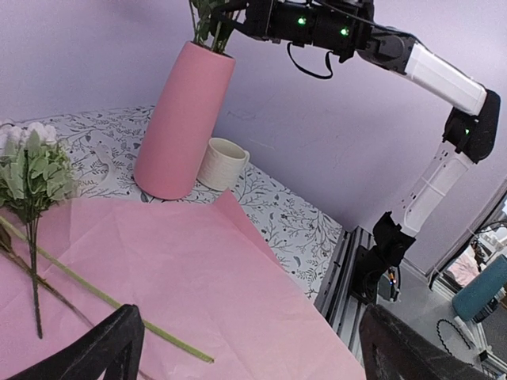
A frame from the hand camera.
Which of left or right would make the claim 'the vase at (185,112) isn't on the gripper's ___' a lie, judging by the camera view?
left
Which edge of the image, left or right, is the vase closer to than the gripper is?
left
